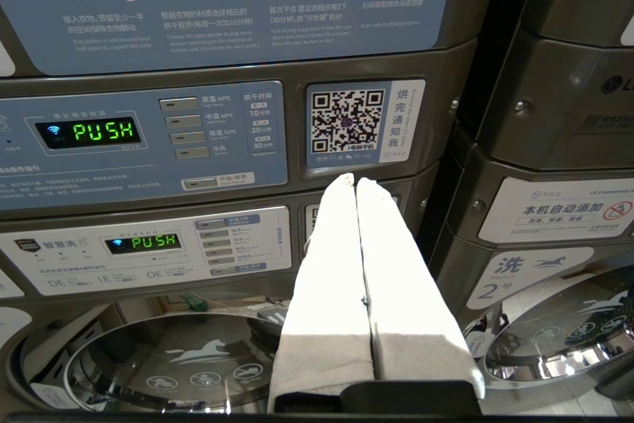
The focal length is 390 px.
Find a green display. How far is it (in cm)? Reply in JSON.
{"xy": [103, 131], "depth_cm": 30.1}
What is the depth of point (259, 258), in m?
0.445
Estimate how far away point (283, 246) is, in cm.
43.9
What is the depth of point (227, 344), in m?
0.630
